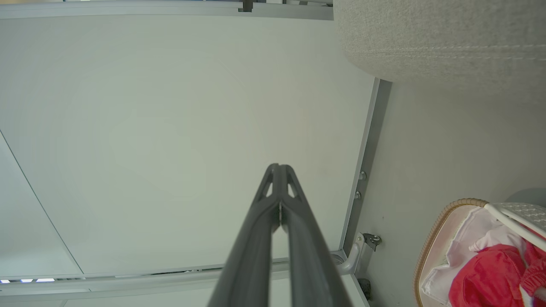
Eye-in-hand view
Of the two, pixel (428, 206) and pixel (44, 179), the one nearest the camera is pixel (428, 206).
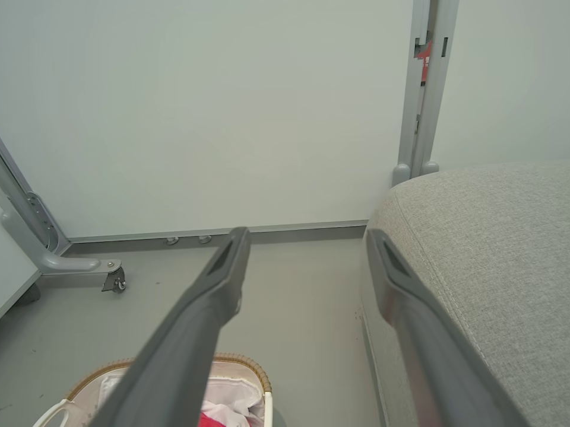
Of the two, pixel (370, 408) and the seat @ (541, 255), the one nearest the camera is the seat @ (541, 255).
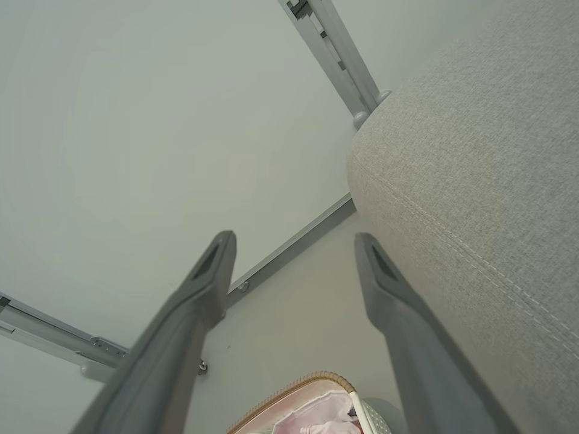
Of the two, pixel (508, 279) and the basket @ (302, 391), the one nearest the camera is pixel (508, 279).
